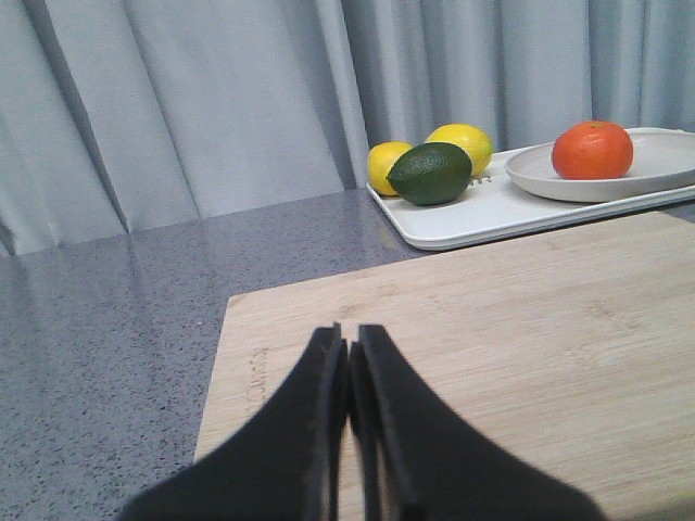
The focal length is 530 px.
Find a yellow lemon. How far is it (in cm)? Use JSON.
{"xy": [384, 154], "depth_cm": 59.1}
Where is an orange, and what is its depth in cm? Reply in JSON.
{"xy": [594, 151], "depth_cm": 49.3}
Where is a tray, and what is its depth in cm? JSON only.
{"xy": [493, 211], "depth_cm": 50.9}
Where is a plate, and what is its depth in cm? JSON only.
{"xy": [657, 147], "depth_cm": 58.2}
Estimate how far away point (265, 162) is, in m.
0.67
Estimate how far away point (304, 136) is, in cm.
66.8
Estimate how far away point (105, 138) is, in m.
0.62
